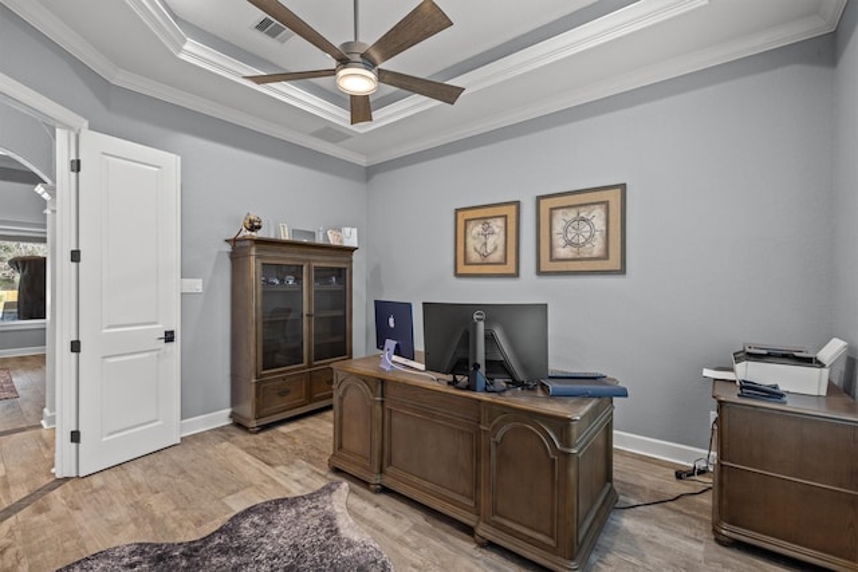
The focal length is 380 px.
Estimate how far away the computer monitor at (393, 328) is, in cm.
249.6
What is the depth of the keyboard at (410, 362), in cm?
255.0
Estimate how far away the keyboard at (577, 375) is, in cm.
210.6
